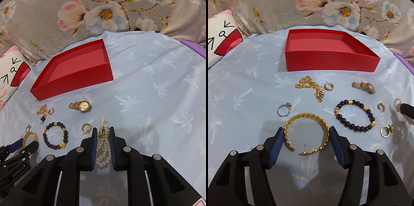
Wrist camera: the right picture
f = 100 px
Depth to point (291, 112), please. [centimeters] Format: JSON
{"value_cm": 14.0}
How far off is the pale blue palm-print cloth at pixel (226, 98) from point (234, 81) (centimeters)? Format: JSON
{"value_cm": 5.5}
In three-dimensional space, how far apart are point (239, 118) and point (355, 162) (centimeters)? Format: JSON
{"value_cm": 16.6}
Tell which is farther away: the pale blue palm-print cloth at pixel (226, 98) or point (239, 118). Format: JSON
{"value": "pale blue palm-print cloth at pixel (226, 98)"}
